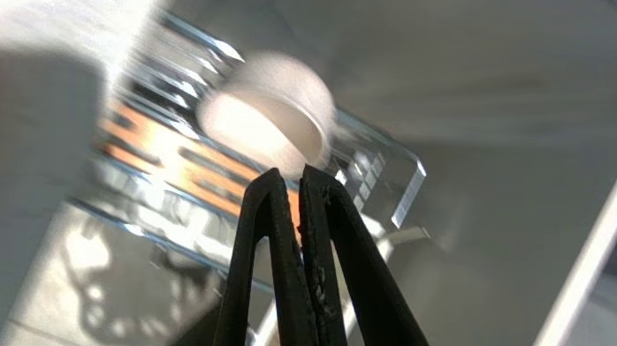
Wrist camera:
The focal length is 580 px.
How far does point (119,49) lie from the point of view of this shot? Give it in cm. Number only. 22.2
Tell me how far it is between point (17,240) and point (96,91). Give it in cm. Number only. 6.6
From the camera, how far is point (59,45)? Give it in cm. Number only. 21.6
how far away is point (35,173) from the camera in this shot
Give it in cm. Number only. 21.6
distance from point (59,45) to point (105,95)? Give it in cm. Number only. 2.5
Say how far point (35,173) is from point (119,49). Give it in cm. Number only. 5.8
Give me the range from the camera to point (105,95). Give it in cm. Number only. 22.2
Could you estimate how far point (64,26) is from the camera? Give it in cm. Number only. 21.7
